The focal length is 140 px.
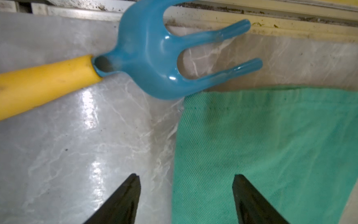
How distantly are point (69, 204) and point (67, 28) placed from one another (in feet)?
0.43

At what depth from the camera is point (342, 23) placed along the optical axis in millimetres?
185

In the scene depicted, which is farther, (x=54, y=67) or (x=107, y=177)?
(x=107, y=177)

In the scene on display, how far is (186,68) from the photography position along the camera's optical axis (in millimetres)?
113

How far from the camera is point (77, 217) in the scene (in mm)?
126

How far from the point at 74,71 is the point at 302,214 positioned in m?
0.27

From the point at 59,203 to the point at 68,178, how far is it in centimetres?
2.2

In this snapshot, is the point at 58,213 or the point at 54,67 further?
the point at 58,213

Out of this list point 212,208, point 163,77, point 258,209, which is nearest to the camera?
point 258,209

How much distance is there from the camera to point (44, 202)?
0.390ft

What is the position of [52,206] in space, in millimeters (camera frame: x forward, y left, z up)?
(121, 104, -73)

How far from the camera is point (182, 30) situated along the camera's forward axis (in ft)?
0.34

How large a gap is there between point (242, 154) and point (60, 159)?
158 mm

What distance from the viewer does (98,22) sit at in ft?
0.32

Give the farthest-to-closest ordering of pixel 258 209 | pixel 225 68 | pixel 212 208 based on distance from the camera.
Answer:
pixel 212 208 > pixel 225 68 > pixel 258 209

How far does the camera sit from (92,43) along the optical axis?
99 mm

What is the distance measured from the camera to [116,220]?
6.5 cm

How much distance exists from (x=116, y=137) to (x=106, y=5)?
0.404ft

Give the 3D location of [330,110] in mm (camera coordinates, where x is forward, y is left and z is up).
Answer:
(140, -163, 2)

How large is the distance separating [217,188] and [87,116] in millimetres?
135

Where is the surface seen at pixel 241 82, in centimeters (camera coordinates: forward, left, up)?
(12.3, -5.8, 2.6)

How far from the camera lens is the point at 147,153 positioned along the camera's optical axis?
123 millimetres

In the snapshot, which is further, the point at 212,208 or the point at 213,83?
the point at 212,208
